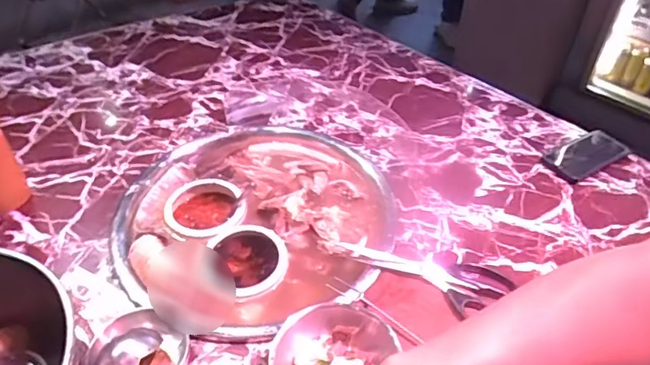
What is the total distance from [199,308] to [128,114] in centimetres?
50.7

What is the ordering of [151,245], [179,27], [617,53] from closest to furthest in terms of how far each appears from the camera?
1. [151,245]
2. [179,27]
3. [617,53]

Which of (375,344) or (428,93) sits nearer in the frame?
(375,344)

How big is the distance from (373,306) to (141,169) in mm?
486

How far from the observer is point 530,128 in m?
1.026

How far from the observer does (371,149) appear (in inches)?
37.82

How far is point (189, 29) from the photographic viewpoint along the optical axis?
50.45 inches

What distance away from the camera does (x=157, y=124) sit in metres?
1.007

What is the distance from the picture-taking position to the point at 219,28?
1290mm

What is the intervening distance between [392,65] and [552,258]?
59.5cm

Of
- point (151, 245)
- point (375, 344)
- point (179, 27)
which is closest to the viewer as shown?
point (375, 344)

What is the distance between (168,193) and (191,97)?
0.903 ft

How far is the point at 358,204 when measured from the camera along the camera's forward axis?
0.862 meters

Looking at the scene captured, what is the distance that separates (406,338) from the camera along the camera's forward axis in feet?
2.184

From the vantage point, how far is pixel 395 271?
2.400 ft

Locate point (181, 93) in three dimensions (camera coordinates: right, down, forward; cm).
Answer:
(-30.2, -18.7, 108.5)

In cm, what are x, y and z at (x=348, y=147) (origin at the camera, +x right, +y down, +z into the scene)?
(4.3, -6.4, 95.2)

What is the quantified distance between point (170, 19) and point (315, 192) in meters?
0.736

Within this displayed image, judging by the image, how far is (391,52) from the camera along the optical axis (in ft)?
3.980

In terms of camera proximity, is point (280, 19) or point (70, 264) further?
point (280, 19)

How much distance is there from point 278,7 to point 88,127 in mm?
614

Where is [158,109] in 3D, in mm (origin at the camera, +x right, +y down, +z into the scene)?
(-335, -147, 1037)

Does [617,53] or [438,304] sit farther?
[617,53]
